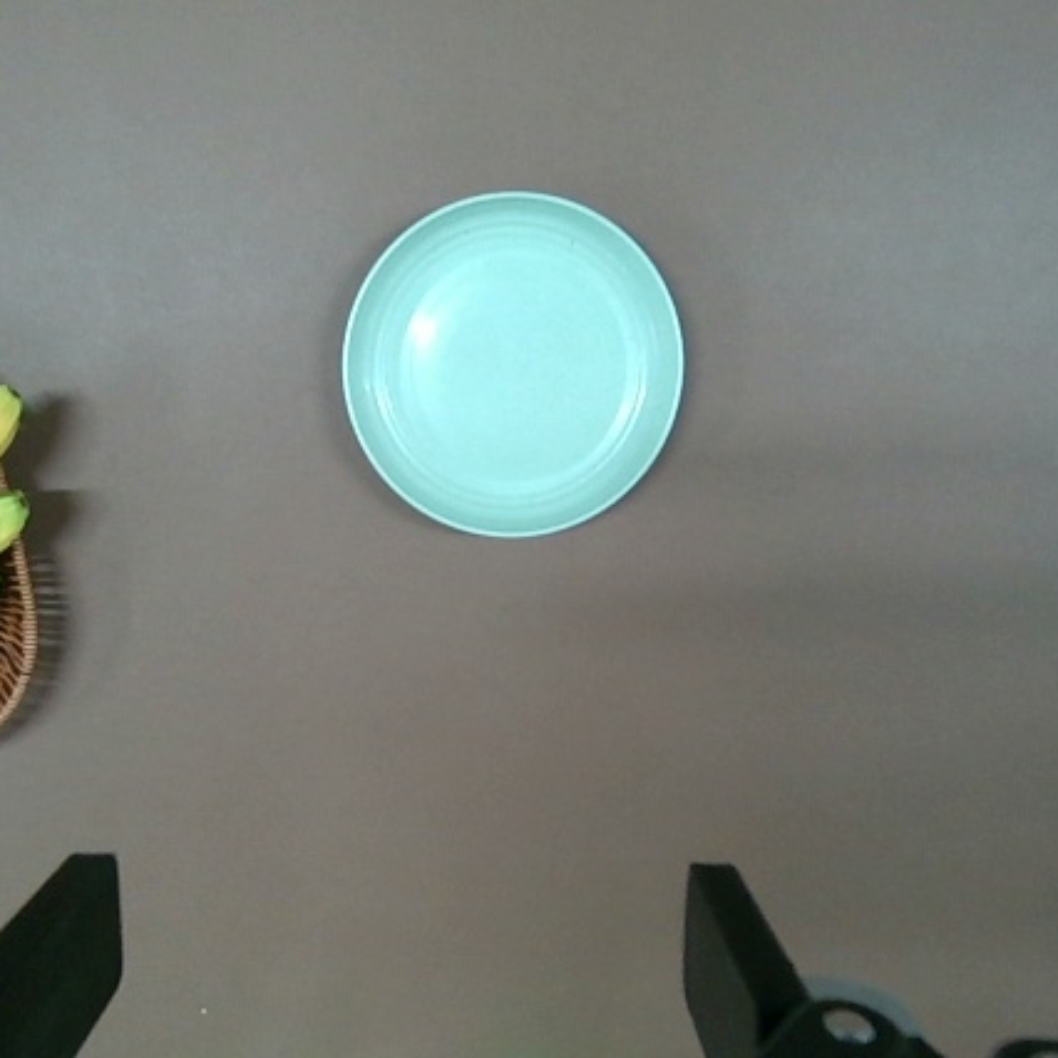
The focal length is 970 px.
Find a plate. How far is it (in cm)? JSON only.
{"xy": [515, 339], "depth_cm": 58.0}
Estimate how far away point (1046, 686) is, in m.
0.63
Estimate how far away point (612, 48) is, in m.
0.55
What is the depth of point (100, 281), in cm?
57.5
